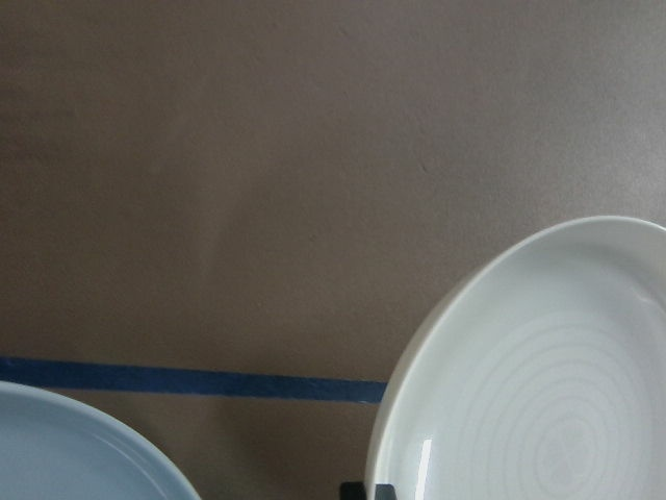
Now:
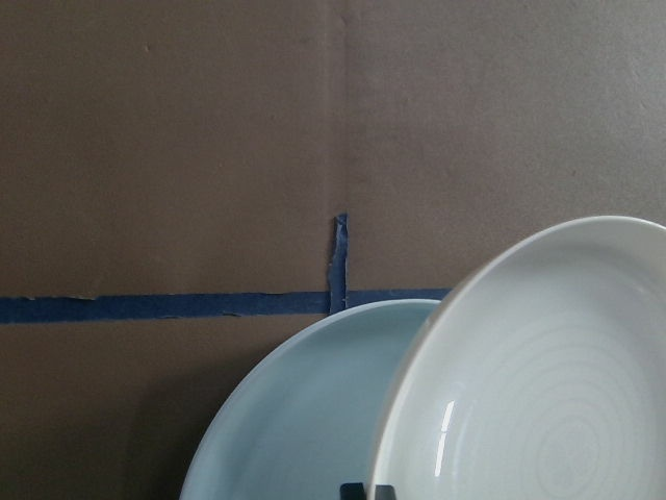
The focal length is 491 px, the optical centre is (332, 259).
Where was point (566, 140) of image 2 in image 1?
[309, 186]
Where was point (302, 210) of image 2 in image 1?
out of view
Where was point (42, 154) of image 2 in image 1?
out of view
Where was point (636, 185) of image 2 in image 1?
[402, 255]
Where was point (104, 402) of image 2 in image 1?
out of view
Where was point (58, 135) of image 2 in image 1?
out of view
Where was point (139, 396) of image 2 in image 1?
out of view
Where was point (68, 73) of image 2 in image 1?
out of view
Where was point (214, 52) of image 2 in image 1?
out of view
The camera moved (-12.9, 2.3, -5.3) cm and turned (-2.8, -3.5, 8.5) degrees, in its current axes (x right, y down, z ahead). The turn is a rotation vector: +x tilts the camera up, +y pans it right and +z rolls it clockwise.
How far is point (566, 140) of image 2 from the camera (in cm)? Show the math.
Match in image 1: (309, 186)
Lens distortion: small
With the camera's turn undone = (309, 186) rotated by (2.8, 3.5, -8.5) degrees = (326, 164)
Parallax in x = 326 - 566 = -240 px
Pixels from centre = 326 - 332 = -6 px
Depth = (focal length * move right - pixels from centre * move ahead) / parallax = (491 * (-12.9) - (-6) * (-5.3)) / (-240) = (-6333.9 - 31.8) / (-240) = -6365.7 / (-240) = 26.5 cm
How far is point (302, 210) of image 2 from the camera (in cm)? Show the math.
Match in image 1: out of view, so can't triangulate
Depth by eye ~ 21.6 cm
